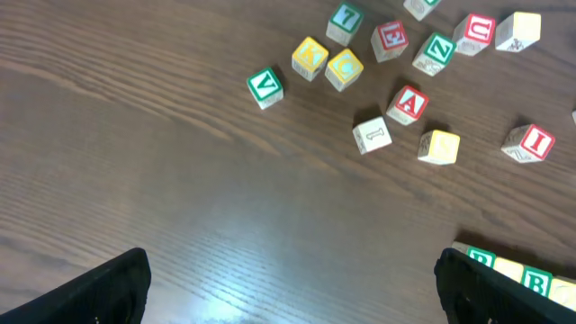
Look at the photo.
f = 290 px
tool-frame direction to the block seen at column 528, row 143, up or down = down
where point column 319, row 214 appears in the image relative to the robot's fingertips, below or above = above
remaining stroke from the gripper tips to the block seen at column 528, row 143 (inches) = 9
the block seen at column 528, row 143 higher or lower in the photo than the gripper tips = higher
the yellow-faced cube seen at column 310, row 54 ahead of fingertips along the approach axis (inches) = 11
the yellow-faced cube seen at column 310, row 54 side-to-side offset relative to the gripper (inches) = right: 1
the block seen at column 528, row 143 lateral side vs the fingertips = right
